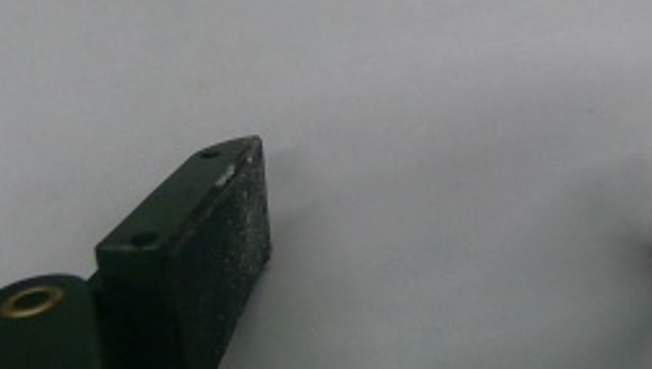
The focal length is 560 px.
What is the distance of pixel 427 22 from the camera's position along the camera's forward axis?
0.15 m

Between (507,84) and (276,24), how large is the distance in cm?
6.5

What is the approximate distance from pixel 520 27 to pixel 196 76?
89 millimetres

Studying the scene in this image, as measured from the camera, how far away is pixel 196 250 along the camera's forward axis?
3.13 inches

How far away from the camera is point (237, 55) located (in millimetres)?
155

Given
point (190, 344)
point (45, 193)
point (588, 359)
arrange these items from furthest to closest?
1. point (45, 193)
2. point (588, 359)
3. point (190, 344)

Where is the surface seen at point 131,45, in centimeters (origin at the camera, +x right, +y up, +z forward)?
(-5.2, 3.8, 16.0)

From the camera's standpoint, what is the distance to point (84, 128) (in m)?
0.15

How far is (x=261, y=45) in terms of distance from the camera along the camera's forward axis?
6.10 inches

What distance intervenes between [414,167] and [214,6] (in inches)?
2.86

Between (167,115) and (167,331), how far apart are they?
0.09 metres

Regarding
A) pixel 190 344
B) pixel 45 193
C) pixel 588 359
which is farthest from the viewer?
pixel 45 193

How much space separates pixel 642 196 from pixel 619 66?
0.118 feet

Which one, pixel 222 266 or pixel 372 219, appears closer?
pixel 222 266

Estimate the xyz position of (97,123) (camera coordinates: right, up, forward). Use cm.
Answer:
(-5.9, 1.6, 15.5)

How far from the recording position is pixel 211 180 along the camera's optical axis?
0.290 feet

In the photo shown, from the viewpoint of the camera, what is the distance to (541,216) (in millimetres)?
134

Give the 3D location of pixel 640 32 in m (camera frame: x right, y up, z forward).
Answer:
(0.086, 0.042, 0.142)

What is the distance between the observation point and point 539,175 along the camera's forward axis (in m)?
0.14

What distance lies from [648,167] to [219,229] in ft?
0.36

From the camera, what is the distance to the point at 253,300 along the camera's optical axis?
0.14 m

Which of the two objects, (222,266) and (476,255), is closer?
(222,266)

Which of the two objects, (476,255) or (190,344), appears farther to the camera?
(476,255)
